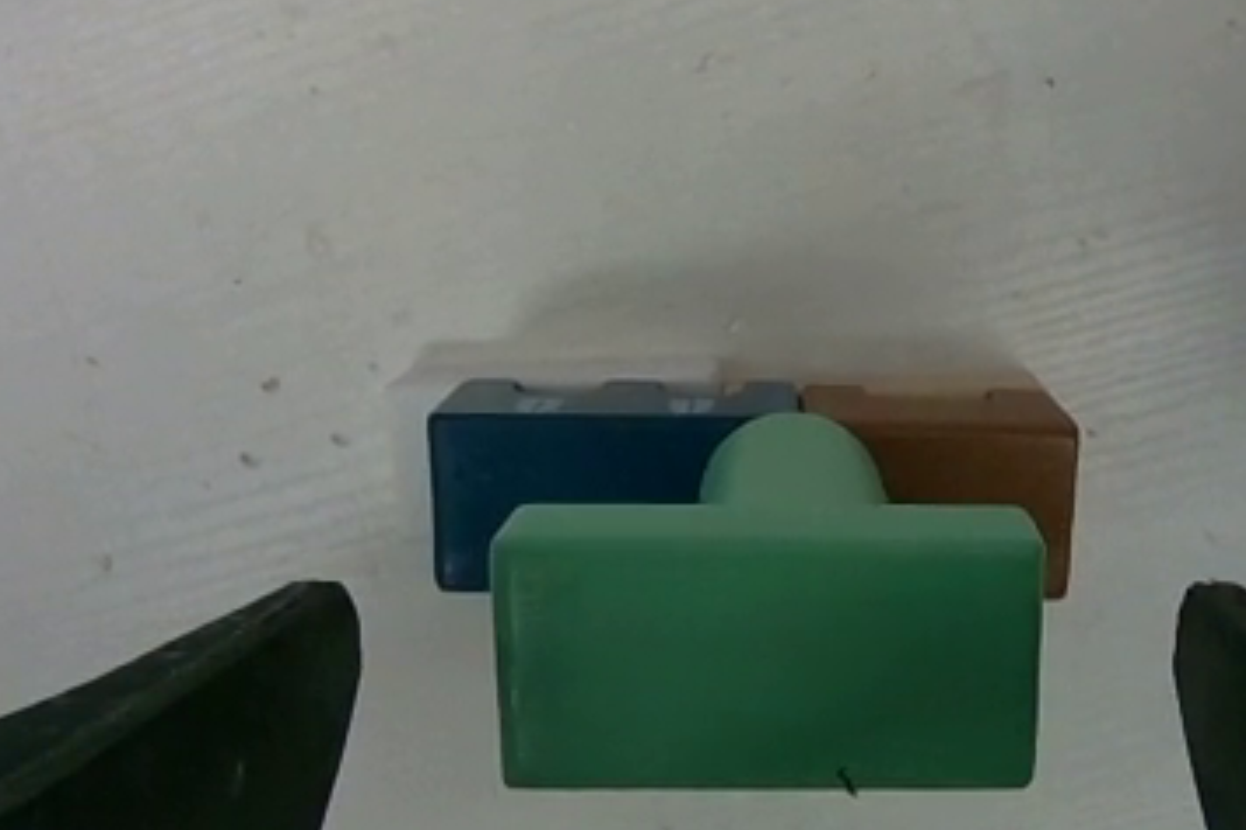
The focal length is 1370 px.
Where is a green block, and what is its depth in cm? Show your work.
Pixel: (792, 632)
Endpoints: (494, 598), (1040, 604)
Span in pixels = √((1040 - 494)² + (604 - 598)²) = 546 px
Actual span ≈ 6.3 cm
Depth = focal length × actual span / span in pixels = 1370 × 6.3 / 546 = 15.8 cm
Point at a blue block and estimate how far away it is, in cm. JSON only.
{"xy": [621, 443], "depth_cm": 22.3}
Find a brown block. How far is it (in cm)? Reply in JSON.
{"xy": [988, 443], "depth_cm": 22.4}
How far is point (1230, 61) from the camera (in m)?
0.259
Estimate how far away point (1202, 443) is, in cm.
27.6
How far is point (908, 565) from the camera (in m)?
0.157
